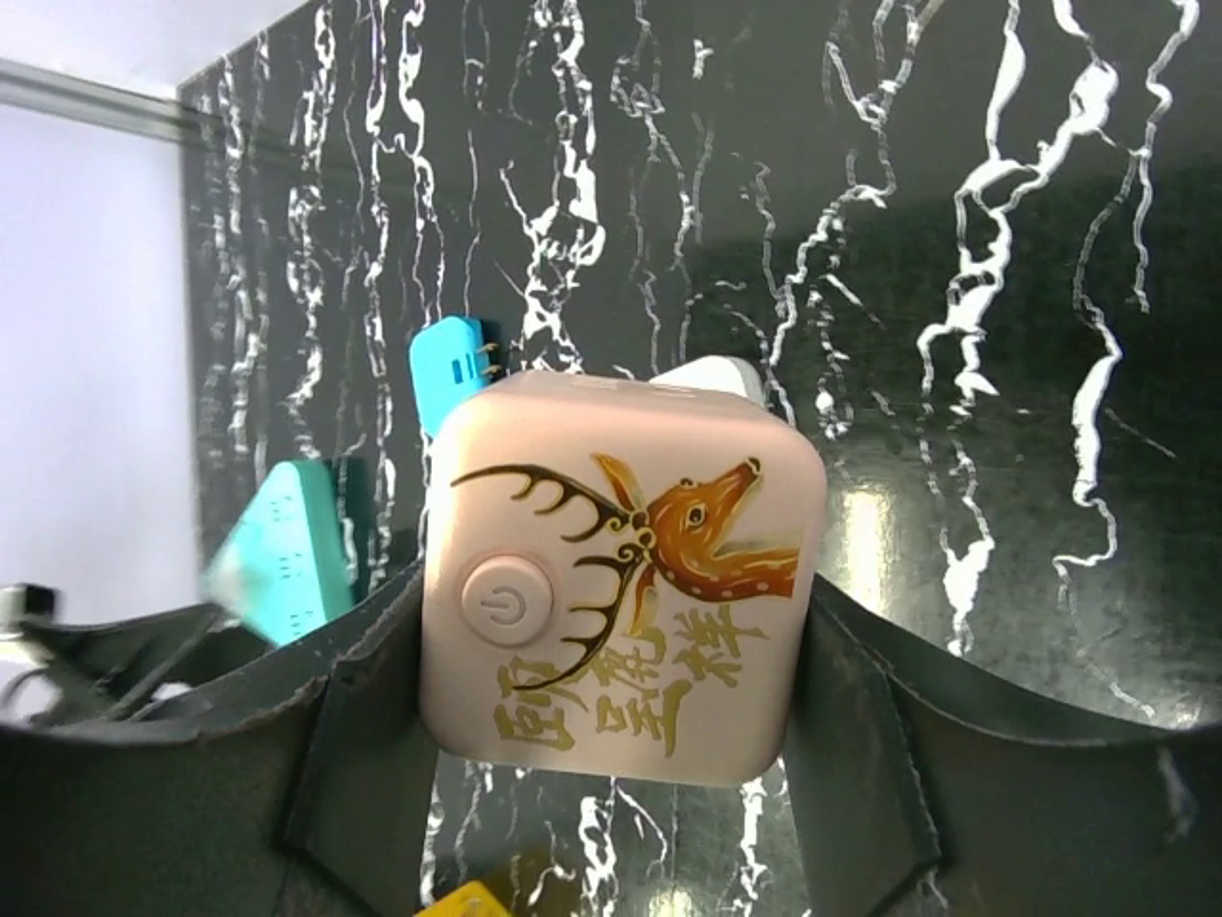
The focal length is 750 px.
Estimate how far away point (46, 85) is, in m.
0.657
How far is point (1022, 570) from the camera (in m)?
0.259
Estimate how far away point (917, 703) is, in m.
0.073
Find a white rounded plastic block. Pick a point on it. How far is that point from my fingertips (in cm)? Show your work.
Where the fingertips would meet: at (609, 564), depth ≈ 14.9 cm
White rounded plastic block: at (506, 593), depth ≈ 10.4 cm
Ahead = object depth - fingertip depth = 10.4 - 14.9 = -4.5 cm
Right of the fingertips ≈ -1.4 cm
Down from the fingertips ≈ -0.2 cm
Total distance = sqrt(ahead^2 + right^2 + down^2) = sqrt((-4.5)^2 + (-1.4)^2 + (-0.2)^2) = 4.7 cm
